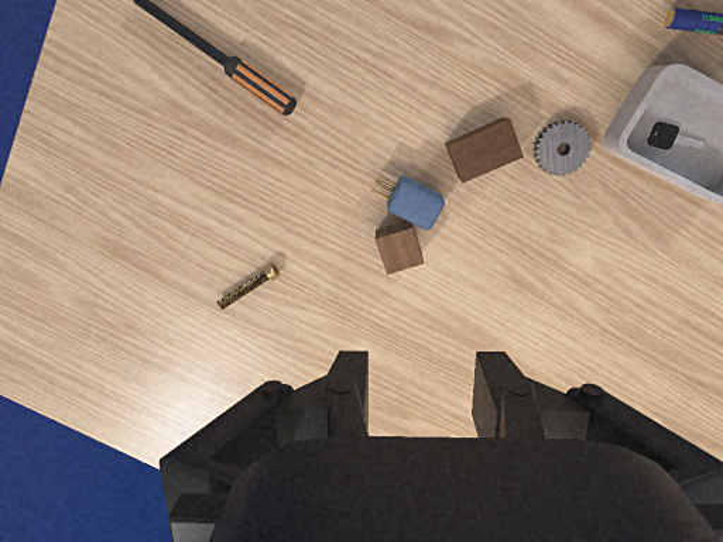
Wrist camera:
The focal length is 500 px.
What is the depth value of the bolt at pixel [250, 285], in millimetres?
Approximately 467 millimetres.
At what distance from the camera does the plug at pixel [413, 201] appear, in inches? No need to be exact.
It's 16 inches away.
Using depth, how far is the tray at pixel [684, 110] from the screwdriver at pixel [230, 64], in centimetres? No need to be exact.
That's roughly 37 centimetres.
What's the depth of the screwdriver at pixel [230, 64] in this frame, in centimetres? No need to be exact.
Estimated at 40 centimetres.
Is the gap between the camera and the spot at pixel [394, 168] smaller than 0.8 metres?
Yes.
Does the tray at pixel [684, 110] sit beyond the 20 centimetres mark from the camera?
Yes.
